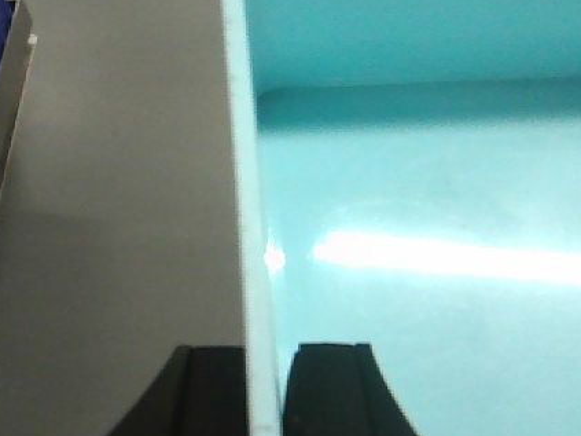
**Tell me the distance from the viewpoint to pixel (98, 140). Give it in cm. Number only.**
116.0

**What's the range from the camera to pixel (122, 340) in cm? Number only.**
103.9

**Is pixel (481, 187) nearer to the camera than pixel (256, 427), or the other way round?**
pixel (256, 427)

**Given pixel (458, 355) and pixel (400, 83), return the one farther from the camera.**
pixel (400, 83)

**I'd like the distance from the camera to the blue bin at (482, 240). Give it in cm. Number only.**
22.1

